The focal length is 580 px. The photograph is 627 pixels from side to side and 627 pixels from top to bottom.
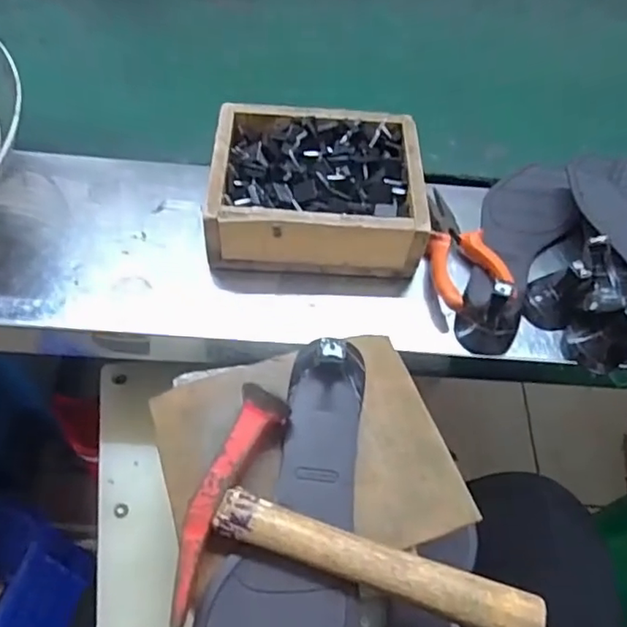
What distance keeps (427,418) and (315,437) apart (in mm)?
83

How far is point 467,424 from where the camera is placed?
4.026ft

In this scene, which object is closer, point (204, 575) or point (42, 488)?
point (204, 575)

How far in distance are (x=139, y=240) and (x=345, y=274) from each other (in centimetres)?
18.5

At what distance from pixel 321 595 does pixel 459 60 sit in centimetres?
73.5

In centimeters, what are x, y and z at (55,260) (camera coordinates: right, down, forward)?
(-22.1, -4.5, 49.9)

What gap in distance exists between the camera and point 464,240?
516 millimetres

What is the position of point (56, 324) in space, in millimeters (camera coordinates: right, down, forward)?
(-205, 8, 467)

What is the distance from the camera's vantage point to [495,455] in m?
1.188

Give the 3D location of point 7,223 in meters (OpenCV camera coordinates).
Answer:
(-0.269, -0.079, 0.514)

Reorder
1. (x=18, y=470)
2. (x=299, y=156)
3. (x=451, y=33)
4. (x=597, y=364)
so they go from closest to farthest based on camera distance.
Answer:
(x=597, y=364), (x=299, y=156), (x=451, y=33), (x=18, y=470)

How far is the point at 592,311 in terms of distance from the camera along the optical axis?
475 millimetres

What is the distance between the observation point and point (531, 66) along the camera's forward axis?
0.785m

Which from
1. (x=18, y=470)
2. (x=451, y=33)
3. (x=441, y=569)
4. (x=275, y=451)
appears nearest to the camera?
(x=441, y=569)

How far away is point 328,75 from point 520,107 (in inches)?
10.65

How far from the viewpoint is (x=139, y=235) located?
52.1 cm

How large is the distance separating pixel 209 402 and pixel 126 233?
20.5 cm

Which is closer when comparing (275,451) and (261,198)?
(275,451)

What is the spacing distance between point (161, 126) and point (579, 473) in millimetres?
1148

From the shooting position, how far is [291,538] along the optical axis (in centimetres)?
33.3

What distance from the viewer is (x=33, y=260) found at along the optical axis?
19.58 inches

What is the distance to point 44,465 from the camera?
110.1cm

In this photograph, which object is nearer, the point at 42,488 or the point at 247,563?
the point at 247,563
